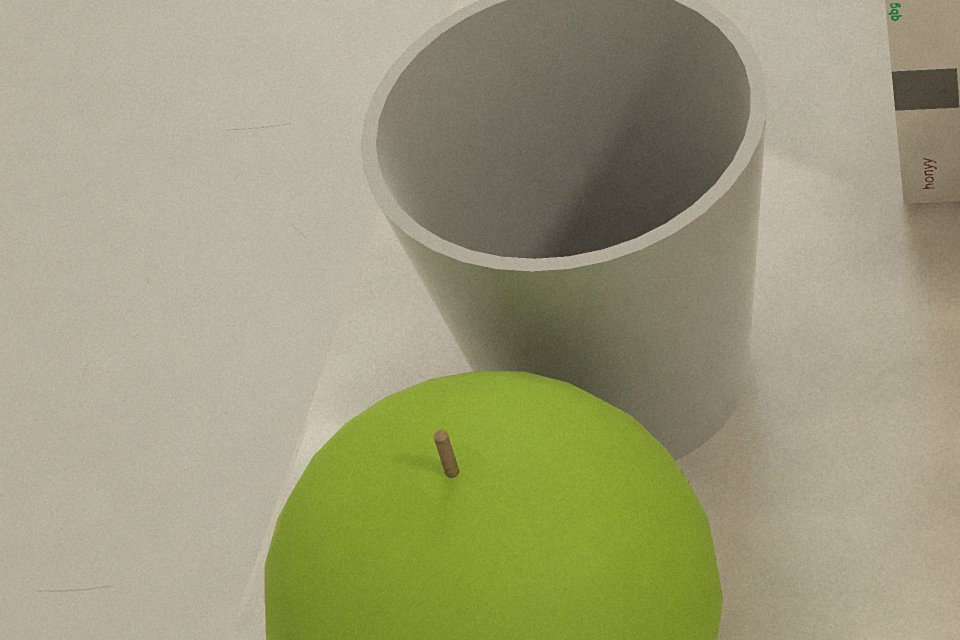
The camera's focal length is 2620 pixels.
**Question:** please estimate depth for the cup at pixel (581, 175)
(a) 118.9cm (b) 258.1cm (c) 54.7cm (d) 25.2cm
**Answer:** c

**Question:** For this image, determine the depth of the surface at (457, 363).
(a) 249.7cm (b) 56.2cm (c) 118.4cm
**Answer:** b

**Question:** I'm trying to figure out if the surface at (249, 20) or the surface at (938, 32) is closer to the camera. Which?
(a) the surface at (249, 20) (b) the surface at (938, 32)
**Answer:** b

**Question:** The surface at (958, 450) is it farther from camera than the surface at (25, 187)?
(a) Yes (b) No
**Answer:** b

**Question:** How far is the surface at (577, 270) from where the picture was taken?
(a) 47.0cm (b) 29.7cm
**Answer:** a

**Question:** How far away does the surface at (556, 318) sit from the point where this was shot?
(a) 34.4cm (b) 48.4cm
**Answer:** b

